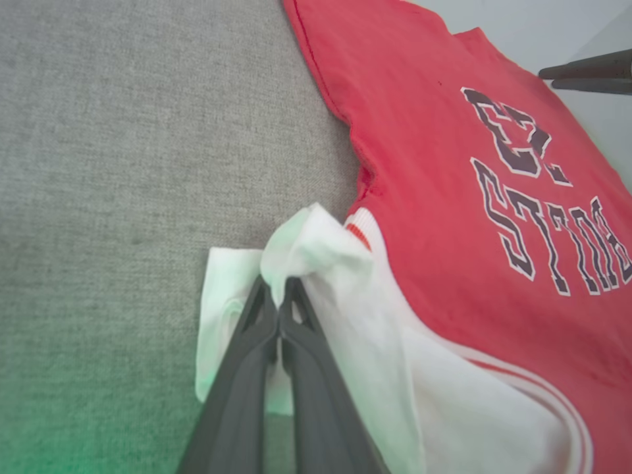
Verify: the surface at column 82, row 150 has smaller depth from the camera than the surface at column 549, row 235.
(A) No (B) Yes
B
depth of the surface at column 46, row 268
(A) 3.1 inches (B) 4.6 inches
A
What's the camera depth reading for the surface at column 16, row 133?
(A) 3.5 inches (B) 0.8 inches (C) 0.4 inches (D) 1.7 inches
A
Tell me how far into the scene the surface at column 235, row 300 sits, measured from the camera.
(A) 3.8 inches (B) 7.2 inches
A
What's the camera's distance to the surface at column 482, row 207?
(A) 10.0 inches (B) 14.2 inches (C) 7.1 inches
C
From this vantage point, how far off is the surface at column 23, row 369?
(A) 4.7 inches (B) 2.7 inches (C) 8.1 inches (D) 1.6 inches
B
